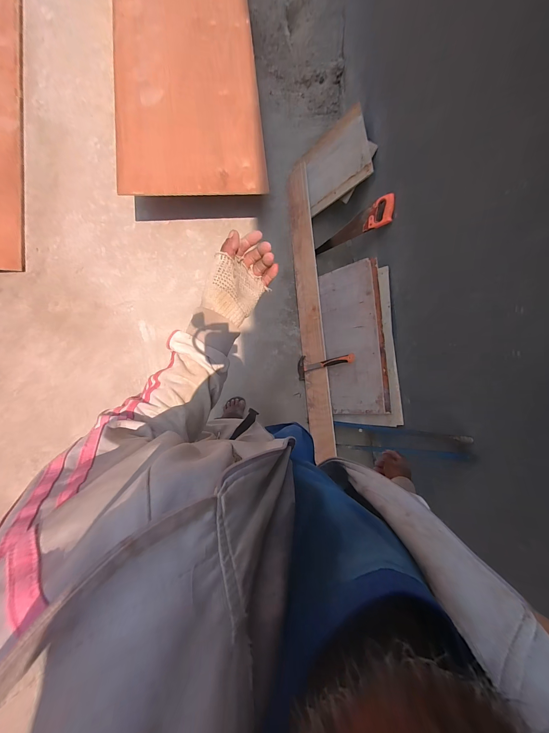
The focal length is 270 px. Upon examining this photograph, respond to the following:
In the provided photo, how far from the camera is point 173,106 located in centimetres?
139.5

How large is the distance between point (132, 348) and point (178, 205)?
0.857m

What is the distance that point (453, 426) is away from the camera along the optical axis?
93.9 cm

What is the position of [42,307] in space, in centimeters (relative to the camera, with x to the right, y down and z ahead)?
(-120.0, -30.5, 141.4)

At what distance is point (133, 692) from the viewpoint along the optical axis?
96mm

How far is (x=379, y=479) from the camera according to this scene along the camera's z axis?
30.7cm

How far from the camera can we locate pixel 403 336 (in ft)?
3.865

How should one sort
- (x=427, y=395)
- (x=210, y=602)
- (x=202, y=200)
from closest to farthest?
(x=210, y=602), (x=427, y=395), (x=202, y=200)

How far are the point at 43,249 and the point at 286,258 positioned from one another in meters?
1.325

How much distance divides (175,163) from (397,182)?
1.042 meters

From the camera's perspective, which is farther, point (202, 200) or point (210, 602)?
point (202, 200)

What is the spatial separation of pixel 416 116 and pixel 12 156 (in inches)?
82.93

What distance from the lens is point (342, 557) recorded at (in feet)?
0.574

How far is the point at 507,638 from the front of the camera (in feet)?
0.550

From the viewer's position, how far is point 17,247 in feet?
4.762

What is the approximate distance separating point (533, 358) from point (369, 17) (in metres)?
1.836

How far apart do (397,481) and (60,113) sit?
254.9 cm

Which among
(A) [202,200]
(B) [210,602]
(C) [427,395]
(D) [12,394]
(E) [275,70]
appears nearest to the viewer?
(B) [210,602]

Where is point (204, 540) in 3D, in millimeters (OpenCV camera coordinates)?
(-34, 85, 133)

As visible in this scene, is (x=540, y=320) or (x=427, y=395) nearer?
(x=540, y=320)

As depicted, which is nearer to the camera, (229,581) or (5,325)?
(229,581)

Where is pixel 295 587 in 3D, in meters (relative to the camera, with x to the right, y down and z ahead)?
(0.012, 0.120, 0.149)

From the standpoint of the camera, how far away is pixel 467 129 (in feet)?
2.957
